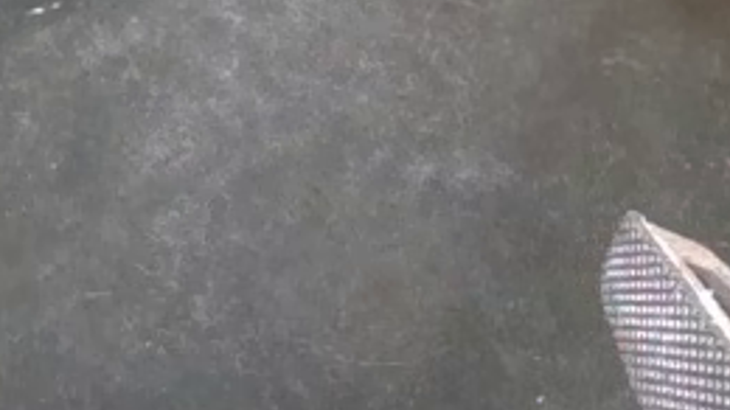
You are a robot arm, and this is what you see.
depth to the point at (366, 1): 28.6 cm.
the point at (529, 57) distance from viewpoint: 27.8 cm.
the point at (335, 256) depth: 25.1 cm.
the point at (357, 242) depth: 25.3 cm.
